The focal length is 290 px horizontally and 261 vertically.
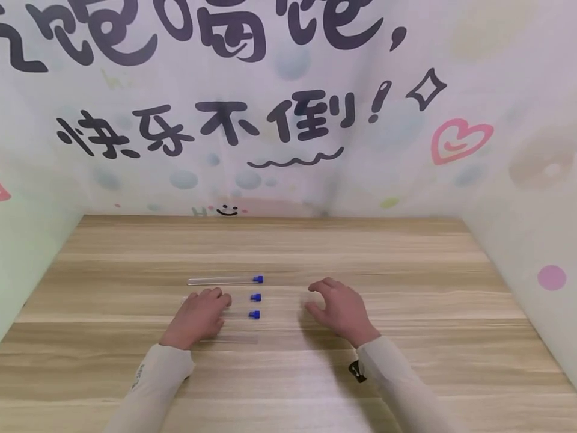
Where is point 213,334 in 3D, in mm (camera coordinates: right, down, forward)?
(-126, 216, 474)

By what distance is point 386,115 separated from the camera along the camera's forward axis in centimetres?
54.2

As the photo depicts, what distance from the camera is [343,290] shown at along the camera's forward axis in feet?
1.594

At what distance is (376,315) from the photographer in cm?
58.7

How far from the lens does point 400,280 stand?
25.64 inches

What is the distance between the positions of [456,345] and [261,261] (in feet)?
1.366

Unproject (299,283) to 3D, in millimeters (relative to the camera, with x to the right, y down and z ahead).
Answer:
(23, 160, 621)

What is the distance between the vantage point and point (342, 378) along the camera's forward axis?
497 mm

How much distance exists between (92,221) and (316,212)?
1.900ft

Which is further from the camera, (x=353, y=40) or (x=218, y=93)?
(x=218, y=93)

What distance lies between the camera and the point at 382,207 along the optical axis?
74.5 cm

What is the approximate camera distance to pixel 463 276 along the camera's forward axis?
672 millimetres

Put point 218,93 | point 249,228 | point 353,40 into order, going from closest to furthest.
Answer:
point 353,40 < point 218,93 < point 249,228

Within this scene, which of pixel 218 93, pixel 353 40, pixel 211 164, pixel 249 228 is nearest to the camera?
pixel 353 40

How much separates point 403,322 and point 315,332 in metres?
0.177

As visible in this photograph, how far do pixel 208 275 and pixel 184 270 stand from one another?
0.056 m

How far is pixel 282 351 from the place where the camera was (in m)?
0.521

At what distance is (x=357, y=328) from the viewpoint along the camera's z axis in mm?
440

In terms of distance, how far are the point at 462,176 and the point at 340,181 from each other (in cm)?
28.9

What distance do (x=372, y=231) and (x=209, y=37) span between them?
574mm

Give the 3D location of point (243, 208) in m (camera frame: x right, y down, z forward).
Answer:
(-0.118, -0.024, 0.733)

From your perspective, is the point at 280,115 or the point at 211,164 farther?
the point at 211,164

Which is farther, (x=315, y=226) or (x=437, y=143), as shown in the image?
(x=315, y=226)
